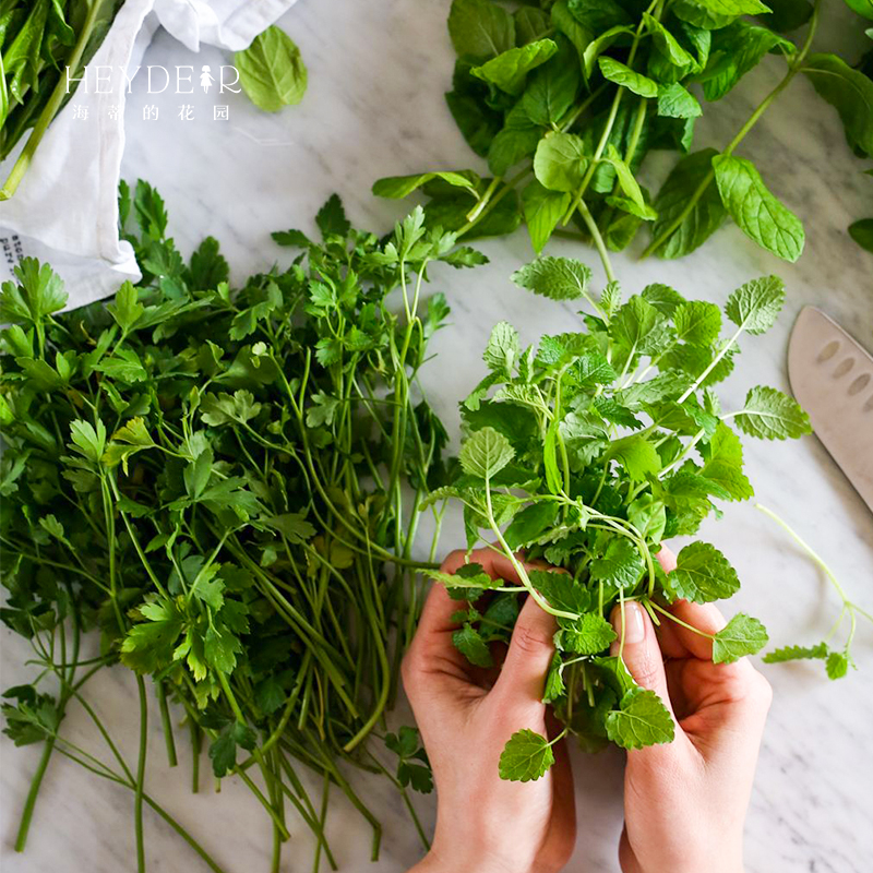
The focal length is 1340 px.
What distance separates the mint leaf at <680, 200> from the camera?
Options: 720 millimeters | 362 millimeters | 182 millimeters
720 millimeters
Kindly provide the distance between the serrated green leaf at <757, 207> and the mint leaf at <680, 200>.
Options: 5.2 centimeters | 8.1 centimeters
5.2 centimeters
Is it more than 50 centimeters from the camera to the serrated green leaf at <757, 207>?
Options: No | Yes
Yes
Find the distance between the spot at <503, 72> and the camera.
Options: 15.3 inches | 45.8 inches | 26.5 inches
26.5 inches
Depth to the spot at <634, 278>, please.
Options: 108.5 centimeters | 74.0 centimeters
74.0 centimeters
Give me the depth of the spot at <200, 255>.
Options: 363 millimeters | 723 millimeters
723 millimeters
